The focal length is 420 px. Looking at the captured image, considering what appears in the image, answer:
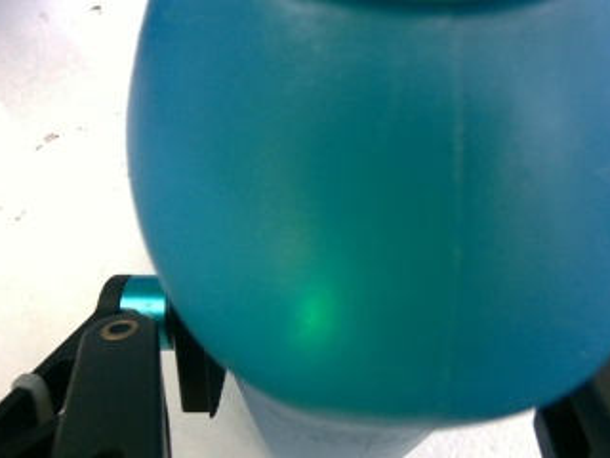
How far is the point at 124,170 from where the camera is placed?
0.240 meters

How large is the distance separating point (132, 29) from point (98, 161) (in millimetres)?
138

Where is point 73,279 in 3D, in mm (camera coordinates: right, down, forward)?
(-115, 25, 200)

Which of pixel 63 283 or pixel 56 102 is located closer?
pixel 63 283

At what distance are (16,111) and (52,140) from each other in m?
0.043

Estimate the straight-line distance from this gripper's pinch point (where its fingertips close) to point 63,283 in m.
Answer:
0.152

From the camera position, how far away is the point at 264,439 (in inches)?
6.45

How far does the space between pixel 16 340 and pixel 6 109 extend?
6.72 inches

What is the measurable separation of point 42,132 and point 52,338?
14.4 cm

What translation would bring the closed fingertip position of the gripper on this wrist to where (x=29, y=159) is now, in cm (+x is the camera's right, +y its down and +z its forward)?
(-17.2, -4.9, 13.2)

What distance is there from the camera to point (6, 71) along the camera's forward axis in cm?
29.0

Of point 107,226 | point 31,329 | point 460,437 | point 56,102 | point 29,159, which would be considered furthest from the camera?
point 56,102

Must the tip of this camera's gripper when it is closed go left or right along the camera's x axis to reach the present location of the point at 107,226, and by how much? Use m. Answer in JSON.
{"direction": "left", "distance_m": 0.110}

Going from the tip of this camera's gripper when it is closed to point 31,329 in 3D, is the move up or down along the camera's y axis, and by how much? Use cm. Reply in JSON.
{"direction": "down", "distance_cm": 4.0}

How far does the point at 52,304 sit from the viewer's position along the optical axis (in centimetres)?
19.3

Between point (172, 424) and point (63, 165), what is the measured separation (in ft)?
0.550

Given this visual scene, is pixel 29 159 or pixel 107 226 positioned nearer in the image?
pixel 107 226

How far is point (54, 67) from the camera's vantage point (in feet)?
0.959

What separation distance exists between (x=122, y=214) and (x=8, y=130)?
11.3 cm

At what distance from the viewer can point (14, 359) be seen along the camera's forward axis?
0.583 ft

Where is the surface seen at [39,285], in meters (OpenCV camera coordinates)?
(-0.132, 0.028, 0.198)

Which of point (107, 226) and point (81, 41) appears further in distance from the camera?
point (81, 41)

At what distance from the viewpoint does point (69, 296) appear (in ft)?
0.639

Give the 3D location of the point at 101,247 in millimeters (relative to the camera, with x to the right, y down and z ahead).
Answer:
(-106, 9, 211)

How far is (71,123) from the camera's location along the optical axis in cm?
26.2

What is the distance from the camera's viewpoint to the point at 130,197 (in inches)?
9.02

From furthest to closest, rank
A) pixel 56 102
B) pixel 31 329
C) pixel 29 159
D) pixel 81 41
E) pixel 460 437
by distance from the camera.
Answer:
pixel 81 41 > pixel 56 102 > pixel 29 159 > pixel 31 329 > pixel 460 437
